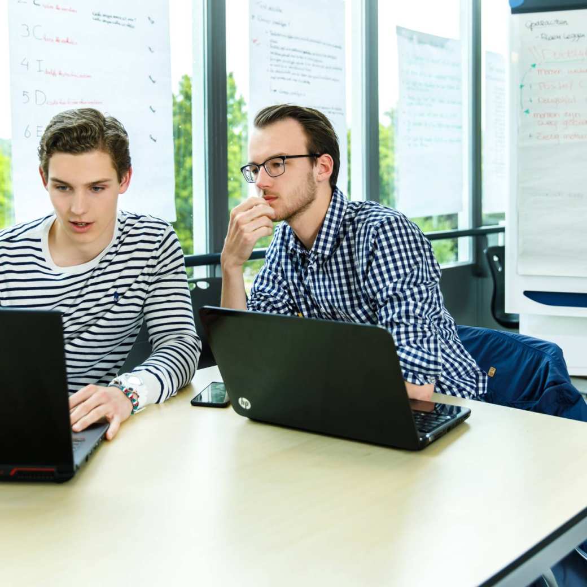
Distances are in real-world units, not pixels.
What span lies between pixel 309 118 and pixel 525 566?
148cm

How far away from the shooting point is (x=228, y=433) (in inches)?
50.3

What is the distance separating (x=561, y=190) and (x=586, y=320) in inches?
25.3

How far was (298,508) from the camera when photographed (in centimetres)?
96

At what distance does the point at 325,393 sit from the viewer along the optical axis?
1180 mm

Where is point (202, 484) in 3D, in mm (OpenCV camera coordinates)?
(-136, 285, 1046)

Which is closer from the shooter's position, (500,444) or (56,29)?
(500,444)

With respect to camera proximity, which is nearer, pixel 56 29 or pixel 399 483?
pixel 399 483

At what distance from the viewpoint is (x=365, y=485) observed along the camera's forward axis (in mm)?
1035

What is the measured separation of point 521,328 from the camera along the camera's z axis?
3578 millimetres

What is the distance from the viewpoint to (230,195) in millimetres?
2791

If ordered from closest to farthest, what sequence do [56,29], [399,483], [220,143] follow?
1. [399,483]
2. [56,29]
3. [220,143]

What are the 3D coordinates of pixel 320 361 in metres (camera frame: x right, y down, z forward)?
(0.04, 0.11, 1.14)

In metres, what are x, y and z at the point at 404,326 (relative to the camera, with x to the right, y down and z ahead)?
(0.26, 0.08, 1.64)

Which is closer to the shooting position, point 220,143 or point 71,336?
point 71,336

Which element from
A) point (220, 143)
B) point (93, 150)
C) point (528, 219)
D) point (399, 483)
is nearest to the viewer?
point (399, 483)

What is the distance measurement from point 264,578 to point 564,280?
2.96m

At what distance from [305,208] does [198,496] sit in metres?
1.10

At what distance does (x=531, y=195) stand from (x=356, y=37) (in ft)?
3.79

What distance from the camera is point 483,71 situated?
434 cm

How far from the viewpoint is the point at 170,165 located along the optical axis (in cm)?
249

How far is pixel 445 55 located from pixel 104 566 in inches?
148

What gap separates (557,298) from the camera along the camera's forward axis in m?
3.42
